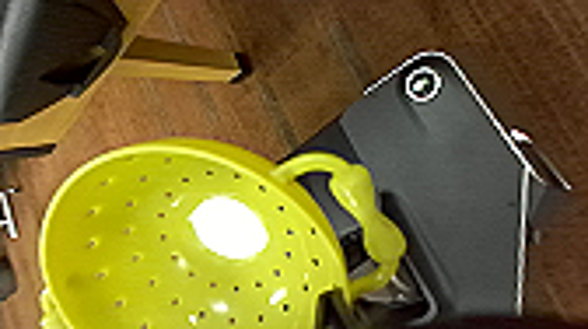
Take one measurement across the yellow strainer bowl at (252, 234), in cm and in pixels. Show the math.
Physical span ≈ 16.2 cm
Edge pixels: (43, 234), (397, 234)
Span in pixels = 397 − 43 = 354 px
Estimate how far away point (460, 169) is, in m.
0.51
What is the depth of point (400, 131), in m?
0.56
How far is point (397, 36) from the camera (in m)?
0.82
